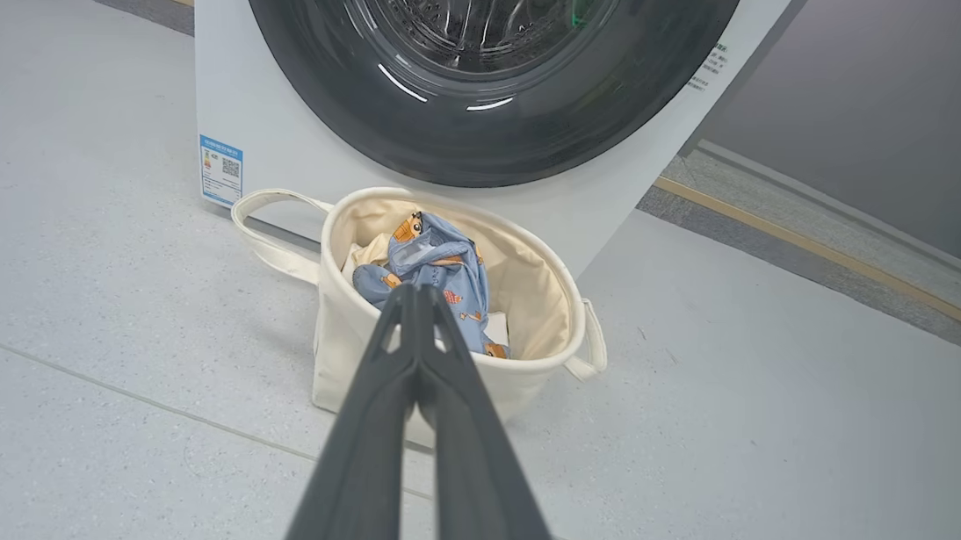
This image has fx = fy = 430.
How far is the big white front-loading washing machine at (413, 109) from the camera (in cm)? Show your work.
Real size ≈ 65.2 cm
Edges: (198, 109), (710, 109)
Apparent size = 710 − 198 = 512 px
Distance = focal length × real size ÷ apparent size = 430 × 65.2 ÷ 512 = 54.8 cm
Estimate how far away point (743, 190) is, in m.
1.29
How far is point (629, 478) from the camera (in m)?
0.61
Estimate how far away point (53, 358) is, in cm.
49.2
